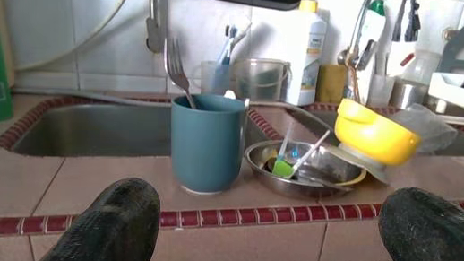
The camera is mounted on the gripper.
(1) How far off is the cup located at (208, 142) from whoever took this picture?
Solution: ~13.9 inches
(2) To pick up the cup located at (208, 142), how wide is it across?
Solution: ~2.9 inches
